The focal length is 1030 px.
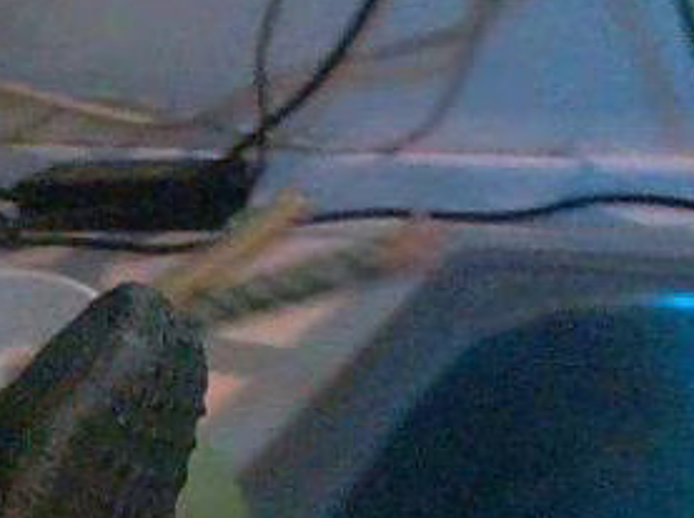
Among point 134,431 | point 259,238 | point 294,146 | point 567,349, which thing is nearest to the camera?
point 134,431

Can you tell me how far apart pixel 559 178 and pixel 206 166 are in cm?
20.6

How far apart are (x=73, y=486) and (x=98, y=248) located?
0.510 meters

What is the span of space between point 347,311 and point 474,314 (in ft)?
0.190

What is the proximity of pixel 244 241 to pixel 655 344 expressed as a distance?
20.7cm

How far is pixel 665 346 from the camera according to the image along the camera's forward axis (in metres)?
0.457

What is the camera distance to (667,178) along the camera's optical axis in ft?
1.745

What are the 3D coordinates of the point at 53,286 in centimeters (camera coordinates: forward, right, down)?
(28.8, -8.0, 0.8)

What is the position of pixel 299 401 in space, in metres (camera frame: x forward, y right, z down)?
(0.378, -0.017, 0.053)

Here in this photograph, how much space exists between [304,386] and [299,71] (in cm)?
24.9

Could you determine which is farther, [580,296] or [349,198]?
[349,198]

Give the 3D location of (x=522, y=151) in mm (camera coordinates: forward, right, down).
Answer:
(567, 99, -61)

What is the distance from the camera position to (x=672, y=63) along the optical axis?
512 mm

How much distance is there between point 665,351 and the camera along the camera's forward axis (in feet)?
1.502

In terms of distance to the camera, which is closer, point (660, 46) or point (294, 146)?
point (660, 46)

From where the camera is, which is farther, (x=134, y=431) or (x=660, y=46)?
(x=660, y=46)

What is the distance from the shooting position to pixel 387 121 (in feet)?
1.937

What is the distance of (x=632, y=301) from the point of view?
0.456m

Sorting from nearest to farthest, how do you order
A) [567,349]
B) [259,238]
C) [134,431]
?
[134,431], [567,349], [259,238]

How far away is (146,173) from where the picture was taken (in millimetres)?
602

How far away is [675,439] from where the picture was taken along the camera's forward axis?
1.527 feet

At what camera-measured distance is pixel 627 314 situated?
17.93 inches

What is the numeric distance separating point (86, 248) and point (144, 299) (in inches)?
19.26
